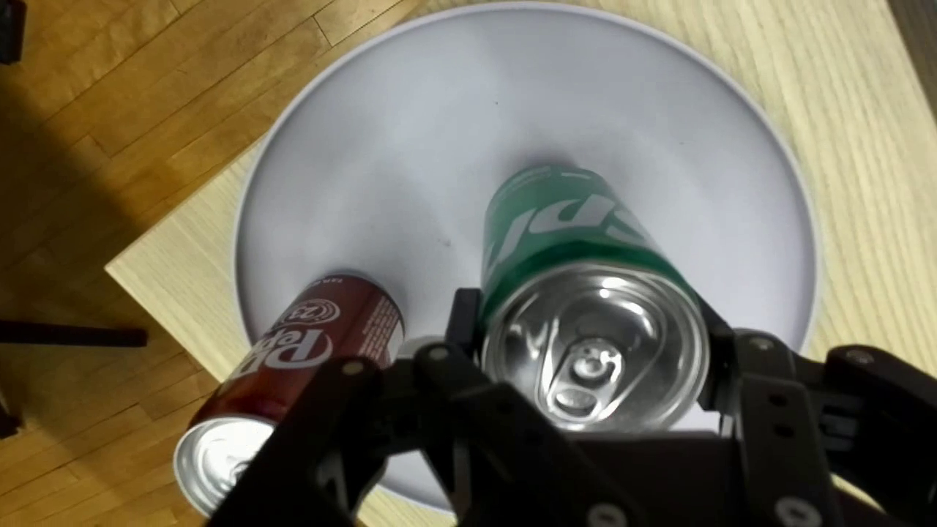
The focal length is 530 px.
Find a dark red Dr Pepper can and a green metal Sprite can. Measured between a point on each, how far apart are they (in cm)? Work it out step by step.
Dark red Dr Pepper can: pixel (340, 320), depth ~ 22.1 cm
Green metal Sprite can: pixel (596, 345), depth ~ 13.8 cm
Difference in the image plane ~ 8.7 cm
Depth difference = 22.1 - 13.8 = 8.3 cm
Total distance = sqrt(difference in the image plane**2 + depth difference**2) = sqrt(8.7**2 + 8.3**2) = 12.0 cm
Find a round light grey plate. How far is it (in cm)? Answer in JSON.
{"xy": [502, 86], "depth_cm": 21.9}
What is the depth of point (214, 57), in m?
0.94
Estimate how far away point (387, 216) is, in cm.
24.6
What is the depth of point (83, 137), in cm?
103.0
